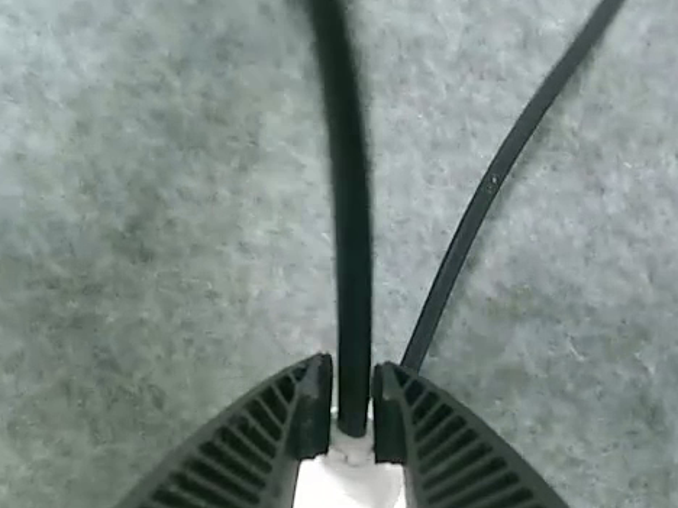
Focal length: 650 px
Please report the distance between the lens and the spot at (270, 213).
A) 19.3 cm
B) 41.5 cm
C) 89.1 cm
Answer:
A)
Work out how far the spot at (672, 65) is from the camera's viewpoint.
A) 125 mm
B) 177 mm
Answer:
B)
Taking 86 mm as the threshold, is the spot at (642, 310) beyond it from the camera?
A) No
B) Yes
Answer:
B)
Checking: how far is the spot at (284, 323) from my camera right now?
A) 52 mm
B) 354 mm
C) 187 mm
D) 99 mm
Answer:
C)
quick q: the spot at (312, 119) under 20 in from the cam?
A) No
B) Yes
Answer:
B)
